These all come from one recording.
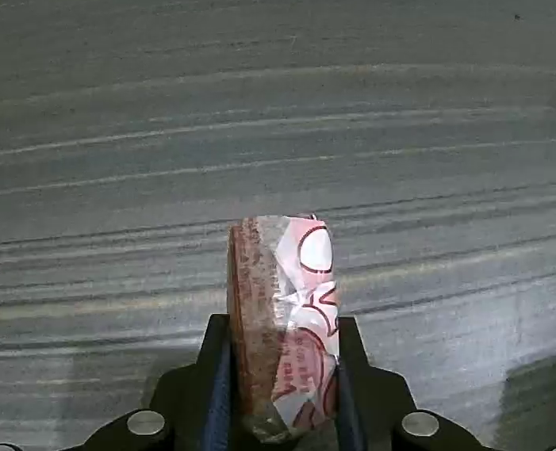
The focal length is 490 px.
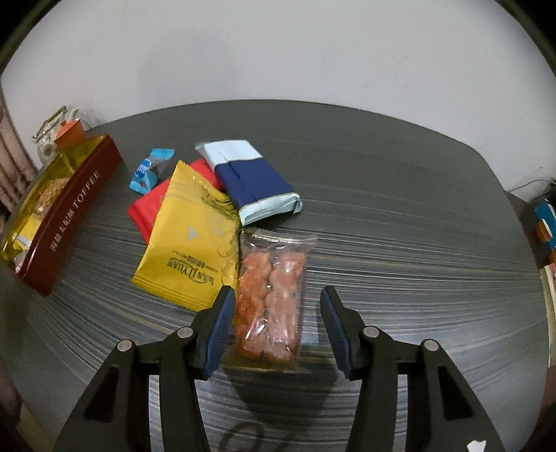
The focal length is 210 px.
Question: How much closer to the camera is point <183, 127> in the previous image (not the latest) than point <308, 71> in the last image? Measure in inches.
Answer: 5.1 inches

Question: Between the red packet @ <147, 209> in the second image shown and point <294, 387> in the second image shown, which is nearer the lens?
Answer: point <294, 387> in the second image shown

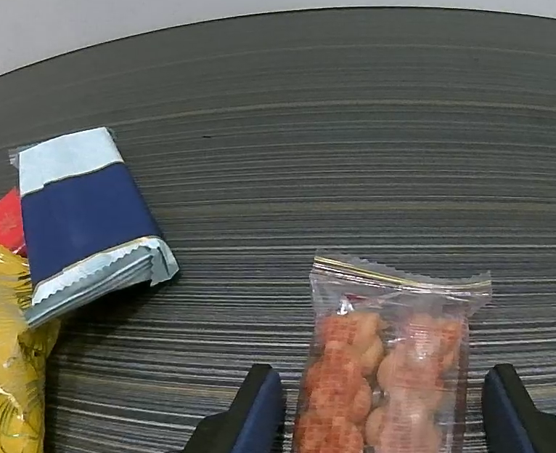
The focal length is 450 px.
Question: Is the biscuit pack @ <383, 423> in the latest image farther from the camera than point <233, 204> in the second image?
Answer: no

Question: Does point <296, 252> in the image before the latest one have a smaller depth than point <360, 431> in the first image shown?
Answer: no

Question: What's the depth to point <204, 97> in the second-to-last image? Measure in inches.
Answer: 13.3 inches

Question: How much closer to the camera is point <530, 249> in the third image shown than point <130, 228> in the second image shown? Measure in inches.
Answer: 1.4 inches

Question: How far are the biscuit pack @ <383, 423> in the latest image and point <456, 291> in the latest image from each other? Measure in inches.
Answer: 2.3 inches

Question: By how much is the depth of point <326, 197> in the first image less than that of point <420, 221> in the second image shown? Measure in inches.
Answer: 1.3 inches

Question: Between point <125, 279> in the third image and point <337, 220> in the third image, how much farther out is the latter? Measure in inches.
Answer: 0.9 inches

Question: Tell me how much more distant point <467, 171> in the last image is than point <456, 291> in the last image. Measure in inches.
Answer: 1.6 inches

